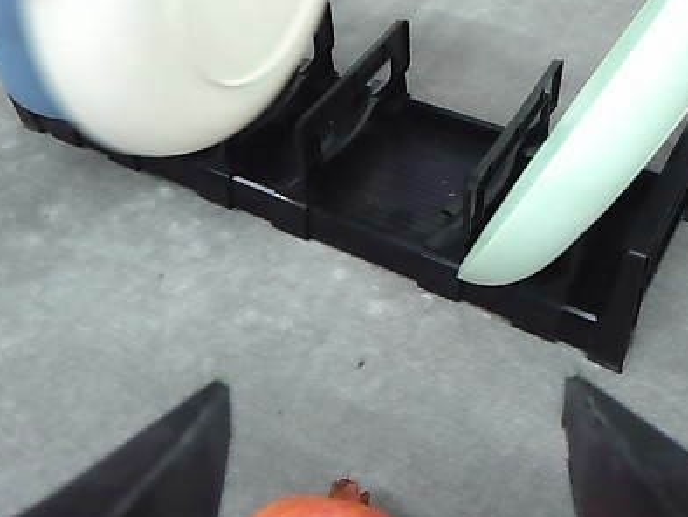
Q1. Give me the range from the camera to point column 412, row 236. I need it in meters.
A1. Its depth is about 0.418m.

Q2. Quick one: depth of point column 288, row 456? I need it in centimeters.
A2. Point column 288, row 456 sits about 35.0cm away.

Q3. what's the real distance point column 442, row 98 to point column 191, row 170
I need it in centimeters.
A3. ~16.5cm

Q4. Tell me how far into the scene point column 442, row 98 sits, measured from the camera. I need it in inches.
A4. 19.7in.

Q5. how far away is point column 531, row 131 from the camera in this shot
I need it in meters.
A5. I'd estimate 0.406m.

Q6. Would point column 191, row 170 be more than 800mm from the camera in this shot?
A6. no

